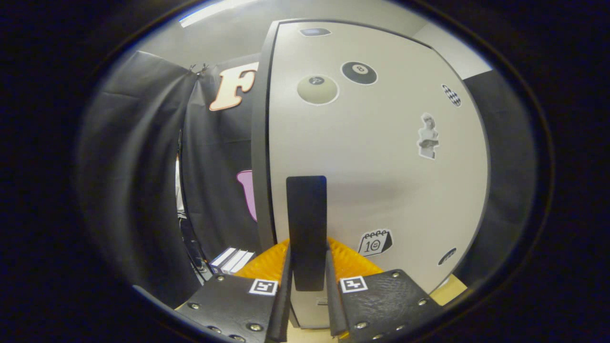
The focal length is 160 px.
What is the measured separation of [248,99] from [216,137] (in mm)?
242

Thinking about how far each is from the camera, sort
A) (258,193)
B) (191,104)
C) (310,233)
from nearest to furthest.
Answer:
1. (310,233)
2. (258,193)
3. (191,104)

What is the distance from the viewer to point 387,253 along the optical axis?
15.8 centimetres

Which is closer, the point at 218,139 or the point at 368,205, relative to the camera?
the point at 368,205

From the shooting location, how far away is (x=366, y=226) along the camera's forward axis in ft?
0.505

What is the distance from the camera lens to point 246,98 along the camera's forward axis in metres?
0.568

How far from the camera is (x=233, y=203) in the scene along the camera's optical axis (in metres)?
0.629

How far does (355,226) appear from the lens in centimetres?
15.4

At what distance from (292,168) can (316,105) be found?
0.254ft

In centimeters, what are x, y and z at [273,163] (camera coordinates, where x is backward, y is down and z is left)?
(-14.5, -1.6, 3.4)

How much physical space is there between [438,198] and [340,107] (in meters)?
0.177

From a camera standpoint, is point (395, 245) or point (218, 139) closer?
point (395, 245)

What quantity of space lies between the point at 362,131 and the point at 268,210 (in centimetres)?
12.9

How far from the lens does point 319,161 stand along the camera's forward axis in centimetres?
14.7

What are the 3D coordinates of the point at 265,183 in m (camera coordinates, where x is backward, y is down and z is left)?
(-0.142, 0.006, 0.041)

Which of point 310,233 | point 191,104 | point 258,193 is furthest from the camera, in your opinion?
point 191,104

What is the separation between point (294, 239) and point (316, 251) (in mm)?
23

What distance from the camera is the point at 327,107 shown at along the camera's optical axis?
0.471ft

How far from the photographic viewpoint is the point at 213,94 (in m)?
0.565

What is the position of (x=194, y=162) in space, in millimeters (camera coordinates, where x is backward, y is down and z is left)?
(-602, -83, 553)

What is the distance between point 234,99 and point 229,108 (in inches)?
2.20

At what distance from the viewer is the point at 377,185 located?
0.149 m

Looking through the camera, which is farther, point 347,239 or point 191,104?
point 191,104
